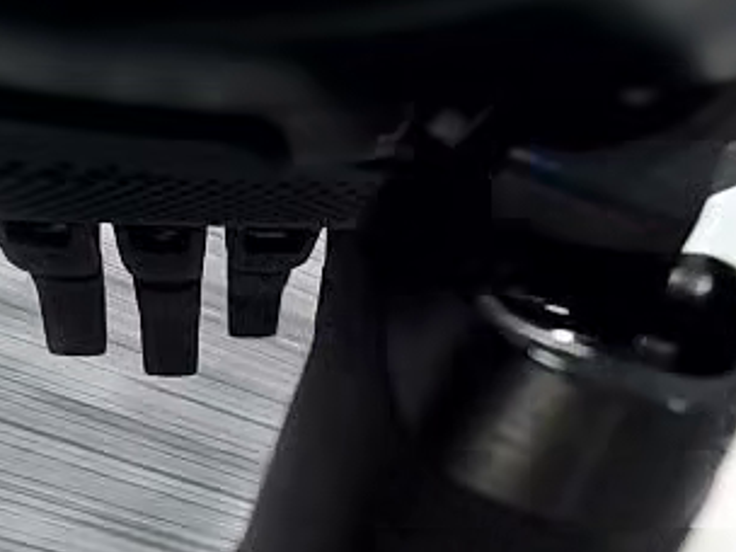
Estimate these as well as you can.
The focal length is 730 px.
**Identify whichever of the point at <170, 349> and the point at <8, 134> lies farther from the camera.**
point at <170, 349>

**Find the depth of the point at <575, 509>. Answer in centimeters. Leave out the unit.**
7.4

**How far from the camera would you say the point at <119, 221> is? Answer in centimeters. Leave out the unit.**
8.9

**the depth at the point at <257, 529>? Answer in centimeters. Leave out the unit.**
9.7

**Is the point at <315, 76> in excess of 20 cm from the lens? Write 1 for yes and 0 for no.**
0

